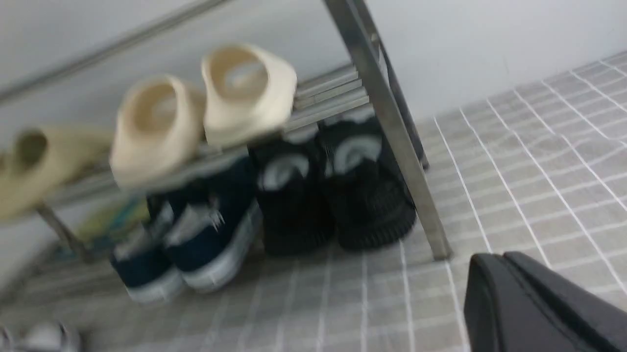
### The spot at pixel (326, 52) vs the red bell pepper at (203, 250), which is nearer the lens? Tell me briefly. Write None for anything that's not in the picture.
None

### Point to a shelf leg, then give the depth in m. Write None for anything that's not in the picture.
(392, 127), 0.42m

